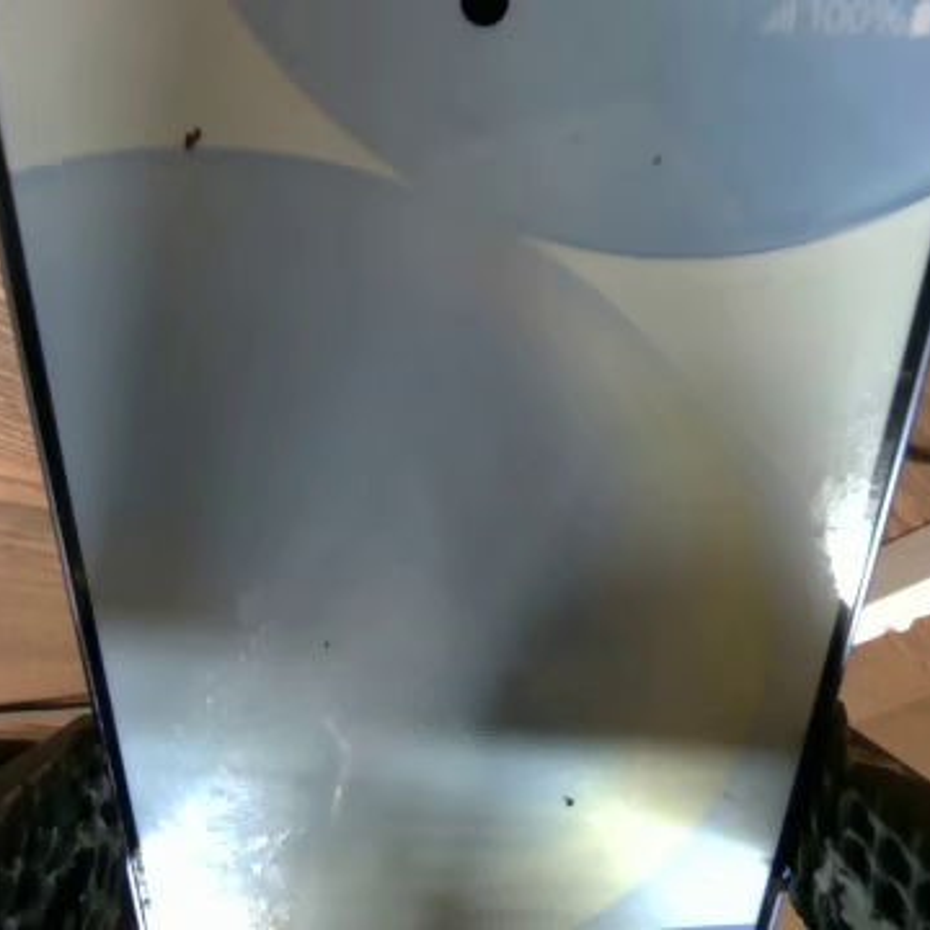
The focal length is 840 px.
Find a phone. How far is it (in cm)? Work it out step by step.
Position in the image: (479, 267)
Opposite edges: (42, 463), (897, 463)
Size in pixels = 897 - 42 = 855 px
Physical size ≈ 7.4 cm
Distance from the camera = focal length · physical size / size in pixels = 840 · 7.4 / 855 = 7.3 cm
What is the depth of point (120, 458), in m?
0.073
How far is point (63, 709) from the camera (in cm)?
37.0
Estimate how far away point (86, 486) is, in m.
0.074
